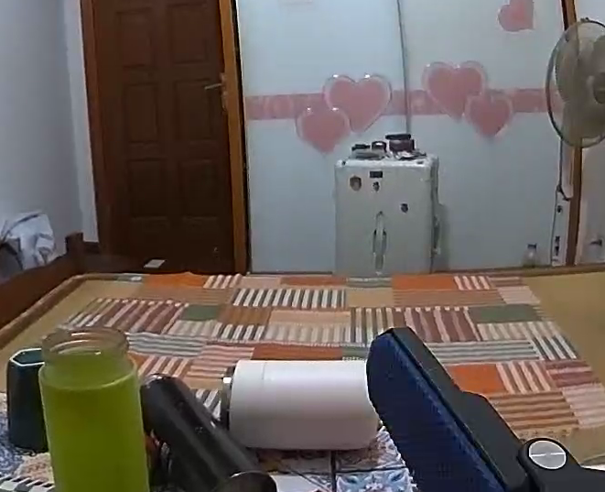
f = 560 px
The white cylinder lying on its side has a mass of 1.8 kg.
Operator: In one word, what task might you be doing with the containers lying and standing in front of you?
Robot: Sorting
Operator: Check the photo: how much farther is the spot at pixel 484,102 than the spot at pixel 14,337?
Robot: 110 centimeters
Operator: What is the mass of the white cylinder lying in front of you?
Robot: The white cylinder has a mass of 1.8 kg.
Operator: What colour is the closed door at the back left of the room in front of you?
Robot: The door is brown.
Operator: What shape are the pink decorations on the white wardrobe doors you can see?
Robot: They are heart-shaped.
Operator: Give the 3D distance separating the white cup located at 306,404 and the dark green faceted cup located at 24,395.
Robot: 27 centimeters
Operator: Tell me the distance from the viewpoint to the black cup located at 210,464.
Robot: 40 centimeters
